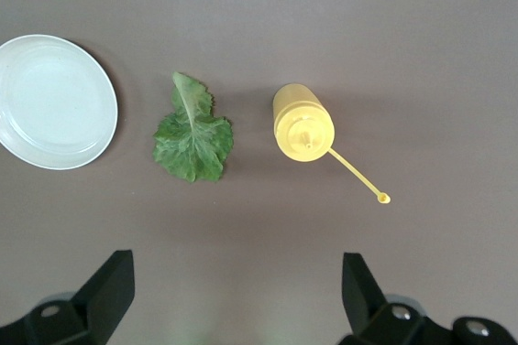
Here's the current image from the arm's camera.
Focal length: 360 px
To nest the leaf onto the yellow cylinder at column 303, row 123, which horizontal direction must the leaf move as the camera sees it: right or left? right
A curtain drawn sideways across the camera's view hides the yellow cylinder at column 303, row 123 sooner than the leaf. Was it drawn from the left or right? right
